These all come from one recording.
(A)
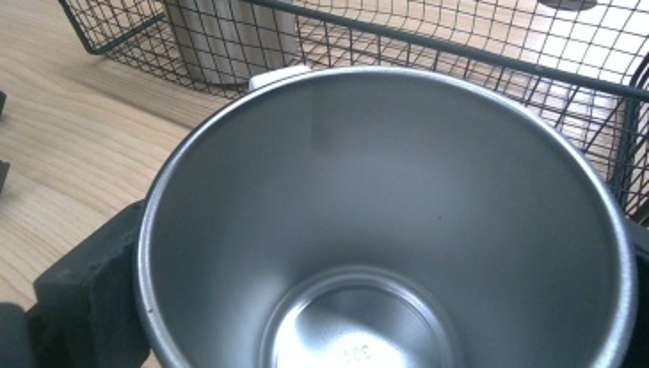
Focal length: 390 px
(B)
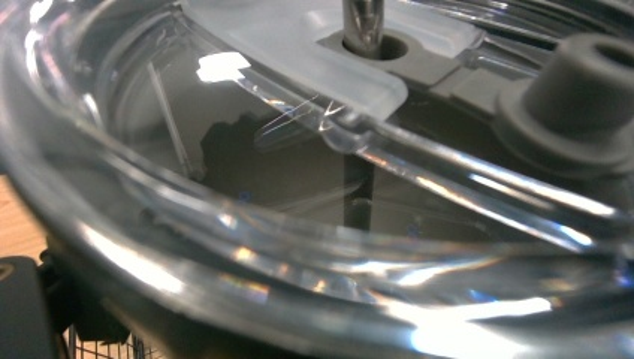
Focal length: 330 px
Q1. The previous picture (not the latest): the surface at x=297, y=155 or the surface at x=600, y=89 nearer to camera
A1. the surface at x=297, y=155

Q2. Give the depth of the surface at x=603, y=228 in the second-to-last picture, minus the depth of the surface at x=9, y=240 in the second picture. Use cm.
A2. -21.2 cm

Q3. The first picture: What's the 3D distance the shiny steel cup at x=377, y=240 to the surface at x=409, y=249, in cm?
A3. approx. 1.0 cm

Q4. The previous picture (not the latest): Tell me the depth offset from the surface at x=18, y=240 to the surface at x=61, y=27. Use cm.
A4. approx. 16.1 cm

